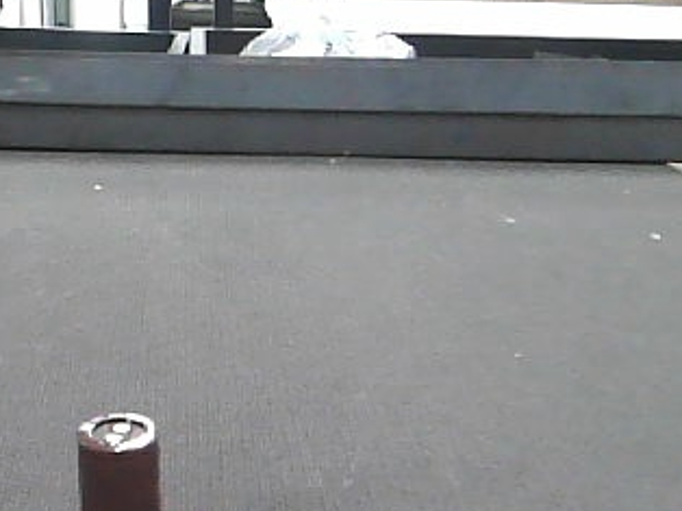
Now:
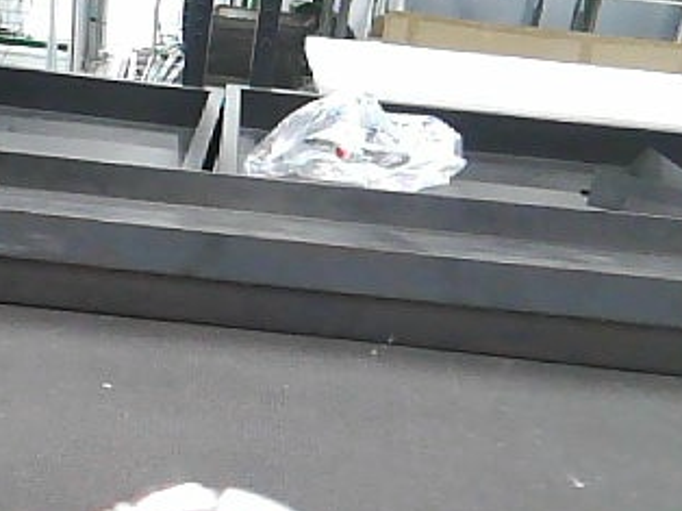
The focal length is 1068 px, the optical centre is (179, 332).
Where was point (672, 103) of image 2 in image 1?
[614, 21]
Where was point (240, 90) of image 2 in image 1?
[204, 31]
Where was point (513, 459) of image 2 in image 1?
[455, 211]
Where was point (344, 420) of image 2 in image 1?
[306, 196]
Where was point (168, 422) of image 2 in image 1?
[152, 204]
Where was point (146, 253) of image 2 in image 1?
[123, 87]
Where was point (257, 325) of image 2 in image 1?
[227, 147]
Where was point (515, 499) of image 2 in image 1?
[456, 231]
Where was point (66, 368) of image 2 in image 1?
[60, 180]
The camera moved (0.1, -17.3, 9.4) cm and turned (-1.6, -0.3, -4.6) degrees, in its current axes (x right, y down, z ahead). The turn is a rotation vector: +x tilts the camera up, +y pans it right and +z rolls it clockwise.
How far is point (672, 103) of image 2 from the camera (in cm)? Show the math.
Same point in image 1: (614, 21)
Lens distortion: small
Without the rotation = (614, 21) rotated by (1.6, 0.3, 4.6) degrees = (649, 24)
Shift in y = 24 − 103 = -79 px
Pixels from centre = 24 − 332 = -308 px
Depth = (focal length × move down − pixels from centre × move ahead) ÷ shift = (1068 × (-17.3) − (-308) × 9.4) ÷ (-79) = (-18476.4 − (-2895.2)) ÷ (-79) = -15581.2 ÷ (-79) = 197.2 cm
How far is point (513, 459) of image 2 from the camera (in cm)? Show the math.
Same point in image 1: (455, 211)
Lens distortion: small
Without the rotation = (455, 211) rotated by (1.6, 0.3, 4.6) degrees = (472, 203)
Shift in y = 203 − 459 = -256 px
Pixels from centre = 203 − 332 = -129 px
Depth = (focal length × move down − pixels from centre × move ahead) ÷ shift = (1068 × (-17.3) − (-129) × 9.4) ÷ (-256) = (-18476.4 − (-1212.6)) ÷ (-256) = -17263.8 ÷ (-256) = 67.4 cm
